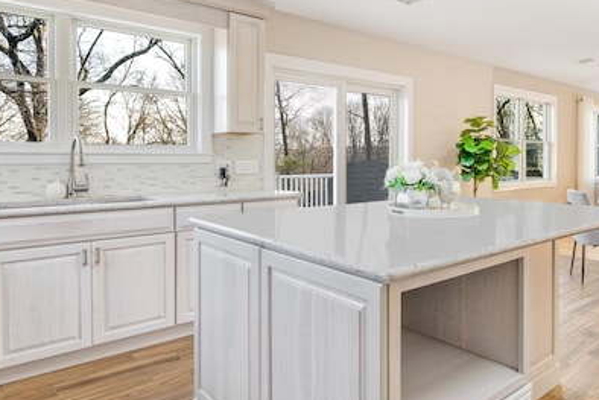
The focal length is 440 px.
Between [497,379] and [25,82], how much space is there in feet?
10.8

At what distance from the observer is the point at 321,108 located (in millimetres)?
4449

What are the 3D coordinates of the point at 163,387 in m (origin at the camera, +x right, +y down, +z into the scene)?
(-0.68, 0.97, 2.49)

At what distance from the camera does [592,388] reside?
6.79ft

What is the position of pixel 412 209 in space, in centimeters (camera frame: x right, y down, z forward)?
(53, 4, 199)

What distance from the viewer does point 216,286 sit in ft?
5.98

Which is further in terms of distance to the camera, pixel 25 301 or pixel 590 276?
pixel 590 276

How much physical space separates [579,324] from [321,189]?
259cm

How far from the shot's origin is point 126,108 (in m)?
3.53

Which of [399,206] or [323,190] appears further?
[323,190]

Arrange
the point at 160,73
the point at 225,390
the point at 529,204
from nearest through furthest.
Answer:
the point at 225,390 < the point at 529,204 < the point at 160,73

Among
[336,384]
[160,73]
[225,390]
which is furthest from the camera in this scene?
[160,73]

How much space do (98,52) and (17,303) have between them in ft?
5.86

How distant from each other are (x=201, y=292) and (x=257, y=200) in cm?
145

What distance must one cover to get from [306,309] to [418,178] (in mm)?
942

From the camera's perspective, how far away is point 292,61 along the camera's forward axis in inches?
161

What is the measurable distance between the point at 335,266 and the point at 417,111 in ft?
14.0

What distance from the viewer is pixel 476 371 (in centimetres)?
148

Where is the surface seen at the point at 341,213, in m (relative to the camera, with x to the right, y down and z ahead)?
(0.20, 0.06, 2.03)

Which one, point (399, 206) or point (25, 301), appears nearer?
point (399, 206)

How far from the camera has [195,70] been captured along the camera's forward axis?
3747 millimetres

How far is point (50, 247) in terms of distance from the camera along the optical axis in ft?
8.77

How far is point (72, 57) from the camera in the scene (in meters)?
3.27
